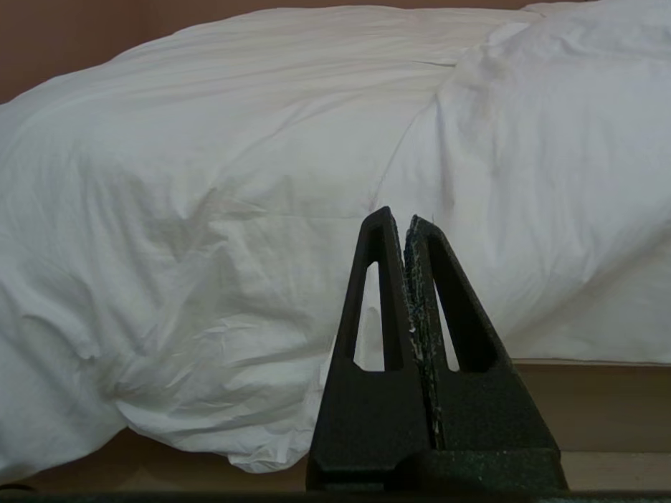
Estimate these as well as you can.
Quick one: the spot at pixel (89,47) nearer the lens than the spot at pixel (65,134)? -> No.
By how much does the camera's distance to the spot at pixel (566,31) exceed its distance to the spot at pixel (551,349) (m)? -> Approximately 0.119 m.
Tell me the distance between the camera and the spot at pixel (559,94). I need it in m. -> Approximately 0.525 m.
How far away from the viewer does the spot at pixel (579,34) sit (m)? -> Approximately 0.680 m.
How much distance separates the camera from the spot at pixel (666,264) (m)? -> Approximately 0.513 m.
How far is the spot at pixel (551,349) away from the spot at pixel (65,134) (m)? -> Approximately 0.662 m.
